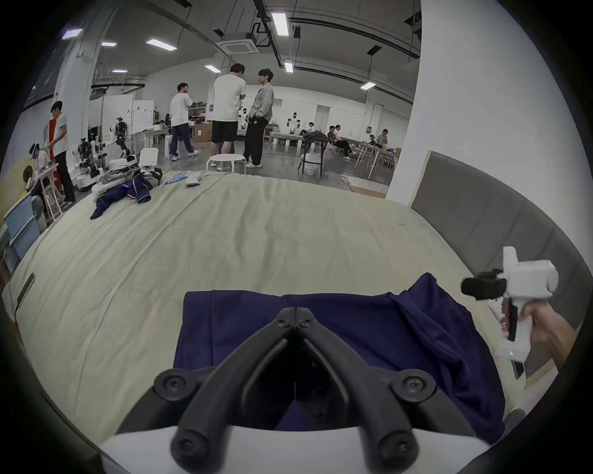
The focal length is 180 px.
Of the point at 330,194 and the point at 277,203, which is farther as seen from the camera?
the point at 330,194

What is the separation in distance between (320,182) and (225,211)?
2447 mm

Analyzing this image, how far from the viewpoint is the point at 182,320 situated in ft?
0.719

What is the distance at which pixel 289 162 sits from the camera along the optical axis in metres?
3.742

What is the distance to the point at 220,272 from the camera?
0.331 m

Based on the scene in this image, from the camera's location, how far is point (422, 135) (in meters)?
0.905

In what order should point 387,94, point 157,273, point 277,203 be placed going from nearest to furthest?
1. point 157,273
2. point 277,203
3. point 387,94

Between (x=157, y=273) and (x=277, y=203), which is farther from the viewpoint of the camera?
(x=277, y=203)

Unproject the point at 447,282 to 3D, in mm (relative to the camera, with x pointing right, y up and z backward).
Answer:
(472, -142, -409)

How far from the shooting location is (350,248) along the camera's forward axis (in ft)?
1.548

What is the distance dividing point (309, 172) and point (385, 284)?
2829 millimetres

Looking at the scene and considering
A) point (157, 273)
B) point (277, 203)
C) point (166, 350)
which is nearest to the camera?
point (166, 350)

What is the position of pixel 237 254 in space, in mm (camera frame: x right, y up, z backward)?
(-134, -37, -382)

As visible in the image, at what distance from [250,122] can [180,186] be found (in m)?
2.348

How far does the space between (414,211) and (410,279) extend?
69.5 centimetres

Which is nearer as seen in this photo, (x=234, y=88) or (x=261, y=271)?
(x=261, y=271)

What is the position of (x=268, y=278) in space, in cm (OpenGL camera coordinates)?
(-5.6, -8.2, -34.1)

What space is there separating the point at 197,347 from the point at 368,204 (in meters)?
0.848

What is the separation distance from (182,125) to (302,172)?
2723 millimetres

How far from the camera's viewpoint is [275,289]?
0.323 m

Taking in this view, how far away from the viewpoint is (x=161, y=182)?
2.225ft

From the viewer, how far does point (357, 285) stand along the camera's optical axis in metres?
0.362

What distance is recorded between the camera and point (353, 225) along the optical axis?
0.583m
